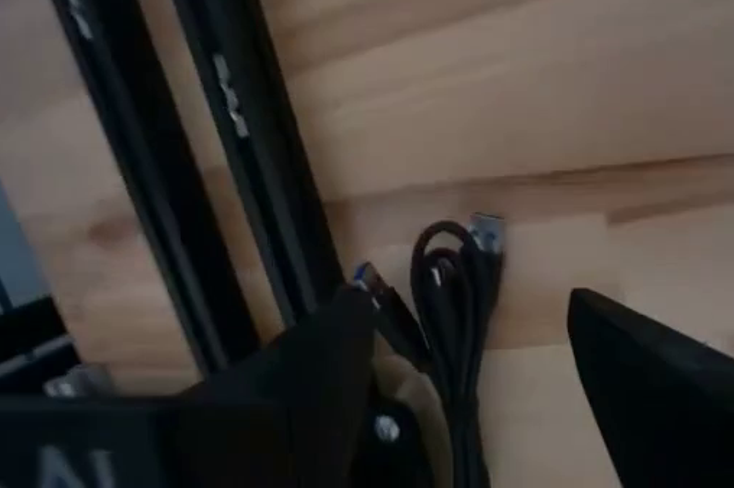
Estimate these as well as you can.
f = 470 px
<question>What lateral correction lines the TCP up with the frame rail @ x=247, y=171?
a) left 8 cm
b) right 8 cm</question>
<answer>a)</answer>
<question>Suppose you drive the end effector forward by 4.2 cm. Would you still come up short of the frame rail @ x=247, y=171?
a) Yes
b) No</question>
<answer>a)</answer>
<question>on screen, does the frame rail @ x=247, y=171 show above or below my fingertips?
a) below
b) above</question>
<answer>b)</answer>
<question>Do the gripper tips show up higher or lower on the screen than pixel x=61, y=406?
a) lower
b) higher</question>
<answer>b)</answer>
